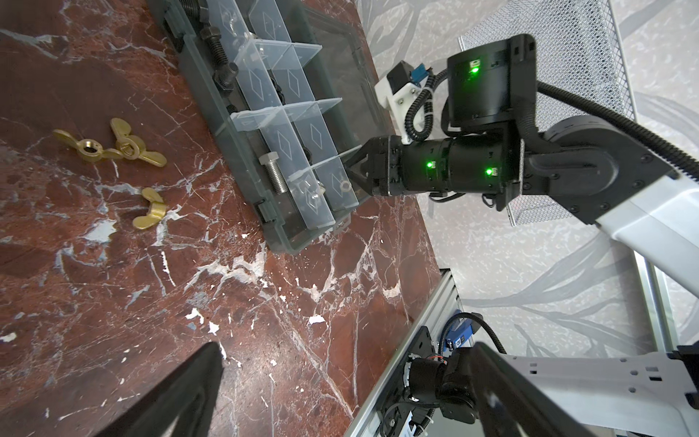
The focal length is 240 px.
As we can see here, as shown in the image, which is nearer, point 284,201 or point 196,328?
point 196,328

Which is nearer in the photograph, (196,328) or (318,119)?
(196,328)

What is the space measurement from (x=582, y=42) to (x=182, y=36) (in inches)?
22.55

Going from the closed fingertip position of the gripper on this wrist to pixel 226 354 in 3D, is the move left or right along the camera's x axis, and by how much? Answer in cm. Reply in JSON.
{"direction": "left", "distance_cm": 12.4}

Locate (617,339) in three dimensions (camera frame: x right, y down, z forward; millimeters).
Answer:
(565, 238, 512)

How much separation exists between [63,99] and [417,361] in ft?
1.796

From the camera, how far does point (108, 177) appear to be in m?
0.211

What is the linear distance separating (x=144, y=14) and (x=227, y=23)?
0.257 feet

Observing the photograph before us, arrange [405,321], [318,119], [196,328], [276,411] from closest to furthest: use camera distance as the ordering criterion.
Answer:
[196,328], [276,411], [318,119], [405,321]

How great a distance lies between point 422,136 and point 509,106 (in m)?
0.089

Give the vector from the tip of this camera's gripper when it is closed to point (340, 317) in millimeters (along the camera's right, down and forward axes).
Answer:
(-11, 90, 277)

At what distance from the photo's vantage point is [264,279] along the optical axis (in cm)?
29.7

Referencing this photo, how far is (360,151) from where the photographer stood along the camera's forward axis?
0.316 meters

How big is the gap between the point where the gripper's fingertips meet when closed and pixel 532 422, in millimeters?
58

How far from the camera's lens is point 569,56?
411mm

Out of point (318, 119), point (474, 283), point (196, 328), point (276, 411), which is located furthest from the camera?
point (474, 283)

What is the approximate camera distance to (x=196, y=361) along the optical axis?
0.261 ft

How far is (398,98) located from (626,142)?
0.195 m

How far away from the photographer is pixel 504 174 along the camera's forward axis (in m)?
0.220

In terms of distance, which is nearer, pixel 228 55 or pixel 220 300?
pixel 220 300

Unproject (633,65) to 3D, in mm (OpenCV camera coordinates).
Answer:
(464, -231, 398)

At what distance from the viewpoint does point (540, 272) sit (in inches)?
22.08

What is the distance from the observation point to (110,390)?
19.0 centimetres

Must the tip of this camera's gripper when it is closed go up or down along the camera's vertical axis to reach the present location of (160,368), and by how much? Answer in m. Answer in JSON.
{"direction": "down", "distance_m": 0.072}

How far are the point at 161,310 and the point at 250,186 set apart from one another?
0.136 meters

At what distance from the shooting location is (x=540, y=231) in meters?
0.538

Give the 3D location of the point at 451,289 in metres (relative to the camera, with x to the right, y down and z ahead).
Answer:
(0.284, 0.184, 0.672)
